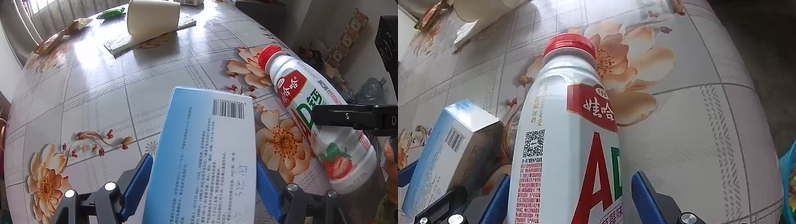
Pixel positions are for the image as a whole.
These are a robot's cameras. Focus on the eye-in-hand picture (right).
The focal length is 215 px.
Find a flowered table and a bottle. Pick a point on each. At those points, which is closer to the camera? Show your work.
Flowered table: pixel (689, 118), depth ≈ 12.8 cm
Bottle: pixel (564, 191), depth ≈ 8.6 cm
Comparison: 8.6 < 12.8
Closer to the camera: bottle
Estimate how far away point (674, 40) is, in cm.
15.3
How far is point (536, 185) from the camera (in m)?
0.089
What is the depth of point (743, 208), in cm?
9.2
